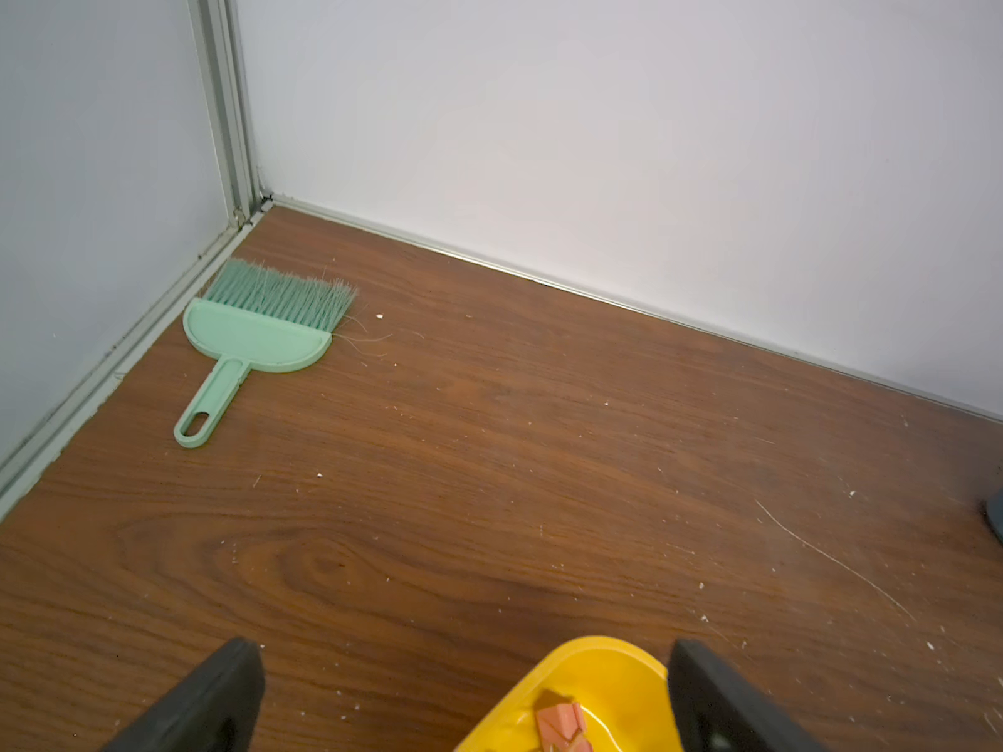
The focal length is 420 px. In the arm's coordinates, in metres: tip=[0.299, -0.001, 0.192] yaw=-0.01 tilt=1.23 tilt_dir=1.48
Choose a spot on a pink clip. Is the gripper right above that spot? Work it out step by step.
Pink clip: pixel (560, 723)
Going straight down, the gripper lands: below the picture
Error right in the picture ≈ 0.097 m
Error up in the picture ≈ 0.013 m
Picture right, in the arm's axes = (cos(yaw), sin(yaw)) = (cos(-0.01), sin(-0.01)) = (1.000, -0.010)
Picture up, in the arm's axes = (-sin(yaw), cos(yaw)) = (0.010, 1.000)
Move = error right · picture right + error up · picture up = 0.097 · (1.000, -0.010) + 0.013 · (0.010, 1.000) = (0.097, 0.012) m
New position = tip + move = (0.299, -0.001) + (0.097, 0.012) = (0.396, 0.011) m
Distance to move = √(0.097² + 0.012²) = 0.098 m
Lined up (within 0.02 m)? 0.098 ≥ 0.02, so no
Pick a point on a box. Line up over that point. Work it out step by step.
Box: pixel (593, 671)
Going straight down, the gripper lands: below the picture
Error right in the picture ≈ 0.109 m
Error up in the picture ≈ 0.032 m
Picture right, in the arm's axes = (cos(yaw), sin(yaw)) = (cos(-0.01), sin(-0.01)) = (1.000, -0.010)
Picture up, in the arm's axes = (-sin(yaw), cos(yaw)) = (0.010, 1.000)
Move = error right · picture right + error up · picture up = 0.109 · (1.000, -0.010) + 0.032 · (0.010, 1.000) = (0.109, 0.031) m
New position = tip + move = (0.299, -0.001) + (0.109, 0.031) = (0.408, 0.030) m
Distance to move = √(0.109² + 0.031²) = 0.113 m
Lined up before moving (within 0.02 m)? 0.113 ≥ 0.02, so no
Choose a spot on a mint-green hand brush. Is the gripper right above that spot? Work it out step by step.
Mint-green hand brush: pixel (259, 332)
Going straight down, the gripper lands: below the picture
Error right in the picture ≈ -0.145 m
Error up in the picture ≈ 0.279 m
Picture right, in the arm's axes = (cos(yaw), sin(yaw)) = (cos(-0.01), sin(-0.01)) = (1.000, -0.010)
Picture up, in the arm's axes = (-sin(yaw), cos(yaw)) = (0.010, 1.000)
Move = error right · picture right + error up · picture up = -0.145 · (1.000, -0.010) + 0.279 · (0.010, 1.000) = (-0.142, 0.280) m
New position = tip + move = (0.299, -0.001) + (-0.142, 0.280) = (0.157, 0.279) m
Distance to move = √((-0.142)² + 0.280²) = 0.314 m
Lined up (within 0.02 m)? 0.314 ≥ 0.02, so no
